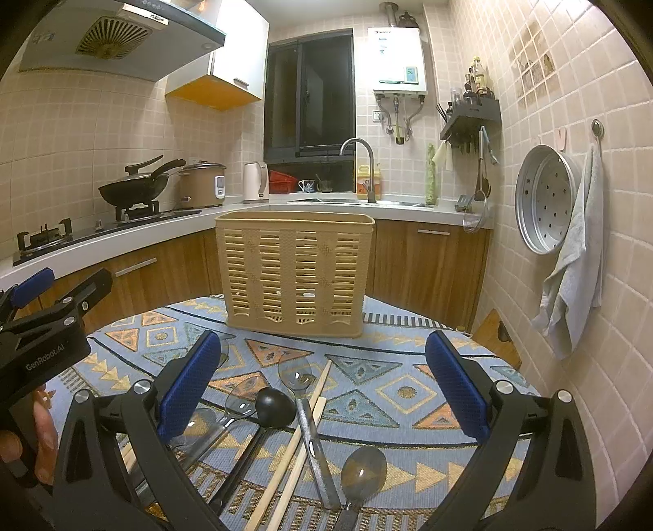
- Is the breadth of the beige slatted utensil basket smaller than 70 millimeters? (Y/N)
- N
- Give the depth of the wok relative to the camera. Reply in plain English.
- It's about 677 millimeters away.
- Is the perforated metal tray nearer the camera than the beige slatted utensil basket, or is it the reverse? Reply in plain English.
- The beige slatted utensil basket, I think.
